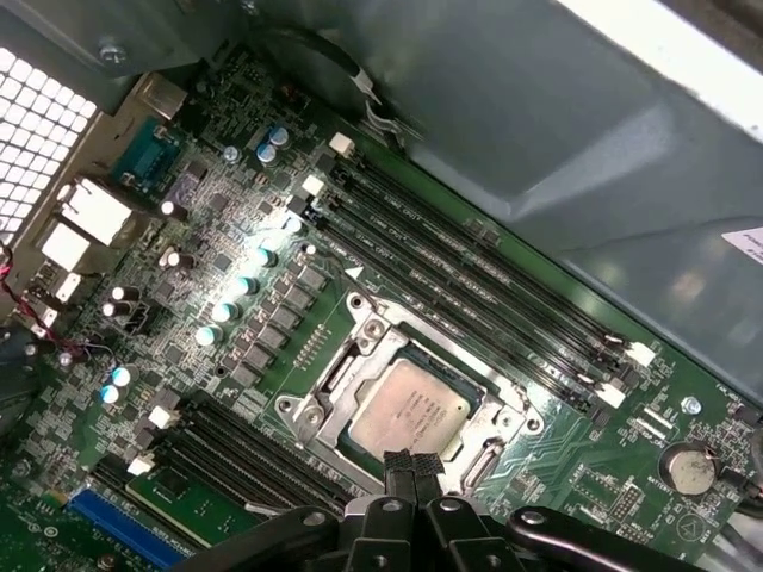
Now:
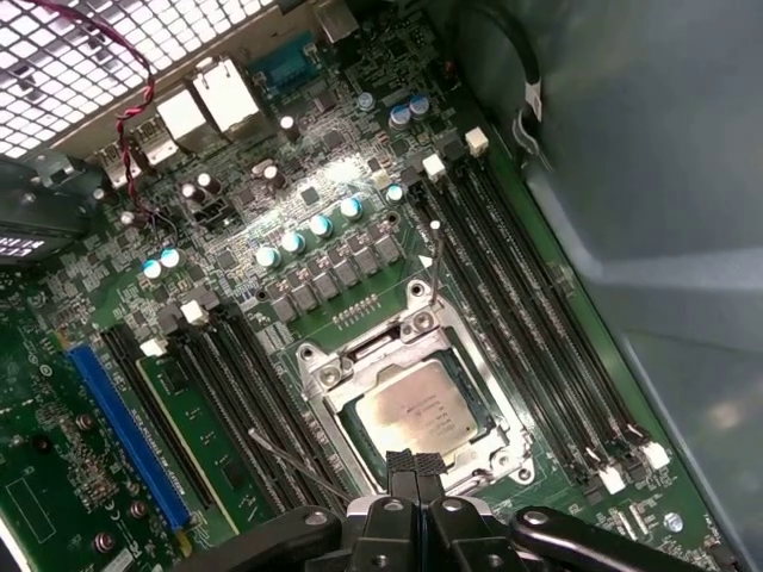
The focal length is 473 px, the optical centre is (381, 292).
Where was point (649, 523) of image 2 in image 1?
[669, 417]
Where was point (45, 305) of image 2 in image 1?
[33, 470]
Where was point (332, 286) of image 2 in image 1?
[277, 335]
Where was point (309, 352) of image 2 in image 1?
[286, 403]
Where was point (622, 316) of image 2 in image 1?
[549, 241]
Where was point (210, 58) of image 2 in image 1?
[67, 186]
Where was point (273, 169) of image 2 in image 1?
[175, 255]
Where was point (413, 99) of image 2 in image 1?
[271, 133]
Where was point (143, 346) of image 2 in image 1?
[130, 468]
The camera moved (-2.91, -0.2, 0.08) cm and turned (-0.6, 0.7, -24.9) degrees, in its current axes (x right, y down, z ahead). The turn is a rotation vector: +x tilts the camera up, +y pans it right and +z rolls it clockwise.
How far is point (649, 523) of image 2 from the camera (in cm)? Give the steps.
In image 1: (669, 417)
Lens distortion: small
Corrected for the turn = (669, 417) rotated by (0.6, -0.7, 24.9) degrees = (583, 518)
Disparity in x = 583 - 649 = -66 px
Pixels from centre = 583 - 381 = 202 px
Depth = (focal length * move right - pixels from centre * move ahead) / disparity = (473 * (-2.91) - 202 * 0.08) / (-66) = (-1376.43 - 16.16) / (-66) = -1392.59 / (-66) = 21.1 cm
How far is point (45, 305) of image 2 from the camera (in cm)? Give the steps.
In image 1: (33, 470)
Lens distortion: small
Corrected for the turn = (33, 470) rotated by (0.6, -0.7, 24.9) degrees = (-17, 301)
Disparity in x = -17 - 45 = -62 px
Pixels from centre = -17 - 381 = -398 px
Depth = (focal length * move right - pixels from centre * move ahead) / disparity = (473 * (-2.91) - (-398) * 0.08) / (-62) = (-1376.43 - (-31.84)) / (-62) = -1344.59 / (-62) = 21.7 cm
